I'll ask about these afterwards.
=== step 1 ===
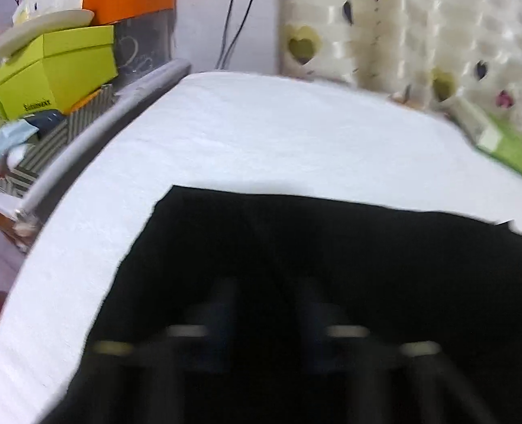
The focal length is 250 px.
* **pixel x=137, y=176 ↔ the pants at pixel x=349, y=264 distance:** 7 inches
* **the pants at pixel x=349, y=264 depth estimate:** 5 inches
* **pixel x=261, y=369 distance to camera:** 4 inches
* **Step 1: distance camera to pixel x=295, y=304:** 5 inches
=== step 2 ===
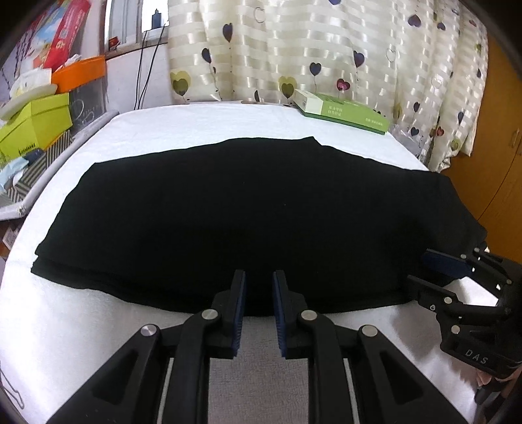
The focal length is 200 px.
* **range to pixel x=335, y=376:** 2 inches
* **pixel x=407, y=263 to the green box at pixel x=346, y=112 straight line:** 15 inches
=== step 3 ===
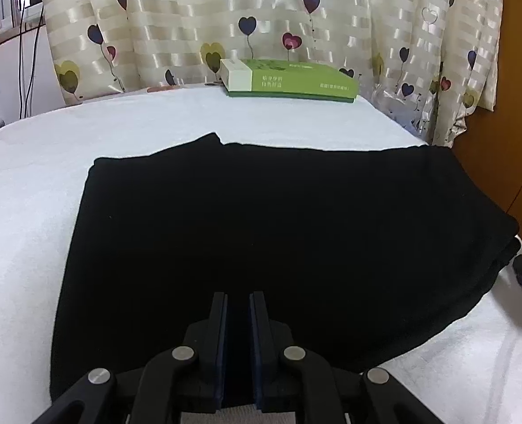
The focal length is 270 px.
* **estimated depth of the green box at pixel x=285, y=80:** 16 inches
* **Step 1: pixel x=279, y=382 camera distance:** 3 inches
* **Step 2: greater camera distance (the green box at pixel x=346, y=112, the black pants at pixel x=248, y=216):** the green box
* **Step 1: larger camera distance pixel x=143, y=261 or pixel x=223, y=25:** pixel x=223, y=25
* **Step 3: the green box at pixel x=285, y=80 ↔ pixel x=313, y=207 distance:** 12 inches
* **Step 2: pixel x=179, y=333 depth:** 3 inches
